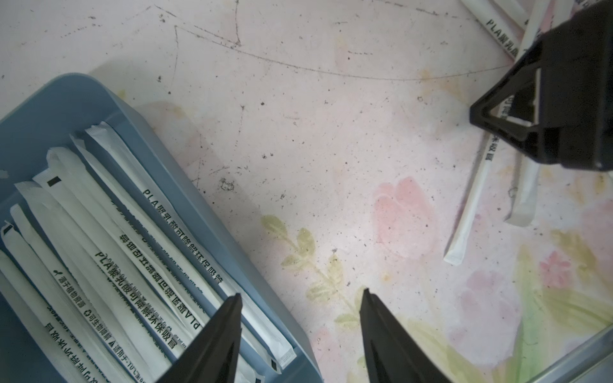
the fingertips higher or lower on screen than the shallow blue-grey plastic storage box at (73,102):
lower
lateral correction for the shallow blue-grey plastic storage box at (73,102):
left
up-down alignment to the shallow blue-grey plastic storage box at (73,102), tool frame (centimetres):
up by 7.0
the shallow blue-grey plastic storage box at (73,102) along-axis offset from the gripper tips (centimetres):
9.6
